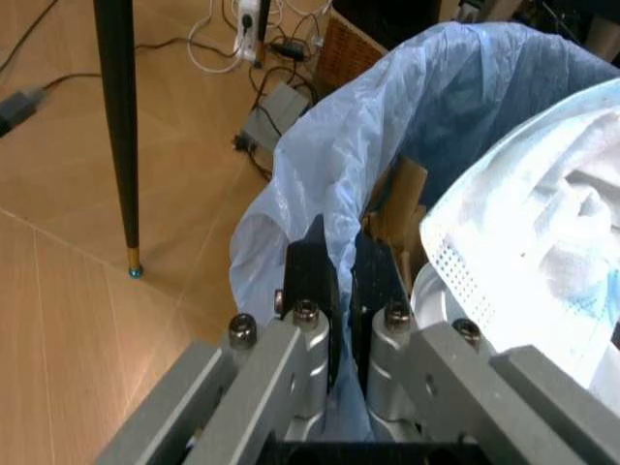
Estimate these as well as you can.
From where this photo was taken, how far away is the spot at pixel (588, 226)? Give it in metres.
0.11
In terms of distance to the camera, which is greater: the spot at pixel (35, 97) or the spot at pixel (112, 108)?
spot at pixel (35, 97)
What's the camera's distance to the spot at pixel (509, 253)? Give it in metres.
0.11
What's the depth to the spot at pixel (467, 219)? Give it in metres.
0.11
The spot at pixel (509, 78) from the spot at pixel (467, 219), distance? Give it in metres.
0.07
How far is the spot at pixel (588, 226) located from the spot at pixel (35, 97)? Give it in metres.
1.25
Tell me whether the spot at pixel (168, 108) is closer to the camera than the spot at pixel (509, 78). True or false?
False
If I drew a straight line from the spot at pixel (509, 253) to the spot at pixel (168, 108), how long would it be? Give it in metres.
1.09
